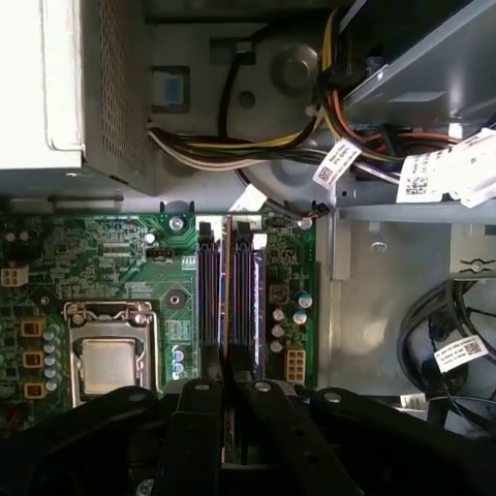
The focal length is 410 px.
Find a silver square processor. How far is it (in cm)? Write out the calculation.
Position in the image: (107, 359)
Opposite edges: (82, 366), (134, 366)
Apparent size = 134 - 82 = 52 px
True size: about 3.0 cm
Depth = focal length * true size / apparent size = 410 * 3.0 / 52 = 23.7 cm
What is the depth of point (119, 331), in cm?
23.3
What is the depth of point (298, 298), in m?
0.227
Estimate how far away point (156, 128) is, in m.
0.212
